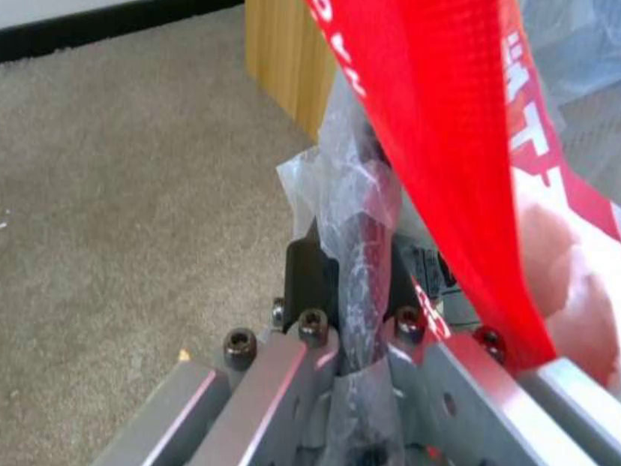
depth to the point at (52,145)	597 millimetres
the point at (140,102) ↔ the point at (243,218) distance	314 millimetres
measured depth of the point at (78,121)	640 millimetres
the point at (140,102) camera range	694 millimetres
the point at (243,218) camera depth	555 millimetres
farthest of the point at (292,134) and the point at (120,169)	the point at (292,134)
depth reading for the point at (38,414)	367 millimetres
